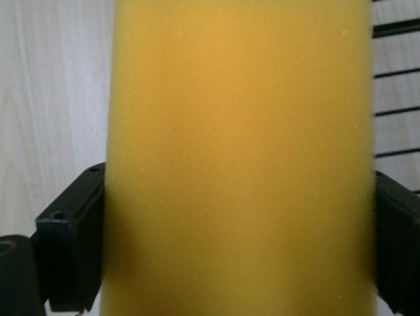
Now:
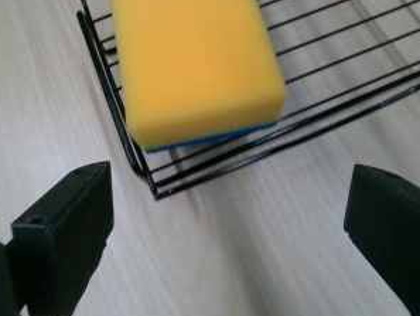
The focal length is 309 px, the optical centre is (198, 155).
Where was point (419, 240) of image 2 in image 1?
on the gripper
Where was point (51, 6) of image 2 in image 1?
out of view
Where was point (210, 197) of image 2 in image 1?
hidden
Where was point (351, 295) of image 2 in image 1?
out of view
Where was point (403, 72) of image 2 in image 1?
out of view
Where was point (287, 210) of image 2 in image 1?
out of view
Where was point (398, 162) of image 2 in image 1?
out of view
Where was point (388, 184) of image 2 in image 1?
on the gripper
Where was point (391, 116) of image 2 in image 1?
out of view
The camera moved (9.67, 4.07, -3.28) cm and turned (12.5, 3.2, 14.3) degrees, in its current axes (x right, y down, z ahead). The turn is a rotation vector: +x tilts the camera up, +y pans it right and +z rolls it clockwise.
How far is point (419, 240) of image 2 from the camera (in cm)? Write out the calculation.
Same point in image 1: it moves with the camera, so can't triangulate
Depth ≈ 6.8 cm
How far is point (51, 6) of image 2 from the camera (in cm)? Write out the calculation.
Same point in image 1: out of view, so can't triangulate
Depth ≈ 24.1 cm
